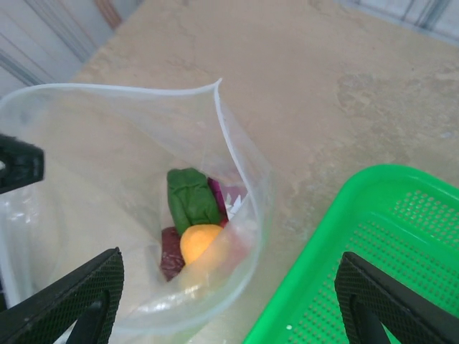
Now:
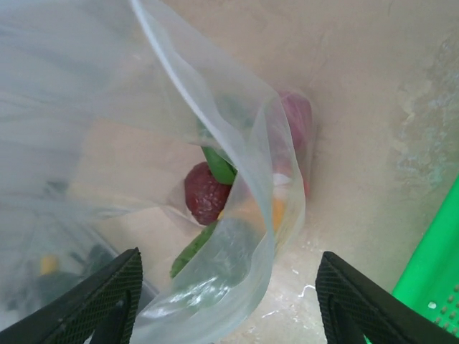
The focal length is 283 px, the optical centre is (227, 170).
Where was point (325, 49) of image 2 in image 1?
[250, 131]
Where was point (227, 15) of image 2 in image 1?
[183, 81]
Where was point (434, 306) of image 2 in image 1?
[290, 327]
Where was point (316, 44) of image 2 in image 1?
[244, 126]
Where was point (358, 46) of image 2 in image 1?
[271, 135]
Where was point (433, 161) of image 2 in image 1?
[304, 225]
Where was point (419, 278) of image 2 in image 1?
[282, 298]
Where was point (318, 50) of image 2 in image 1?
[245, 130]
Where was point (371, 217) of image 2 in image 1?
[260, 259]
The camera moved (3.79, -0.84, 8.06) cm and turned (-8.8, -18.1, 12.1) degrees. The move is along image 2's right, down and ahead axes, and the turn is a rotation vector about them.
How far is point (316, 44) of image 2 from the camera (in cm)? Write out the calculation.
In image 1: (244, 126)
Lens distortion: small
Corrected for the turn = (244, 126) rotated by (8.8, 18.1, -12.1) degrees = (325, 62)
Parallax in y = 62 - 44 = 18 px
Pixels from centre = 62 - 170 = -108 px
Depth = (focal length · move down - pixels from centre · move ahead) / parallax = (283 · (-0.84) - (-108) · 8.06) / 18 = (-237.72 - (-870.48)) / 18 = 632.76 / 18 = 35.2 cm
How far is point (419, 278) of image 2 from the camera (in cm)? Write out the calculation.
In image 1: (282, 298)
Lens distortion: small
Corrected for the turn = (282, 298) rotated by (8.8, 18.1, -12.1) degrees = (402, 237)
Parallax in y = 237 - 278 = -41 px
Pixels from centre = 237 - 170 = 67 px
Depth = (focal length · move down - pixels from centre · move ahead) / parallax = (283 · (-0.84) - 67 · 8.06) / (-41) = (-237.72 - 540.02) / (-41) = -777.74 / (-41) = 19.0 cm
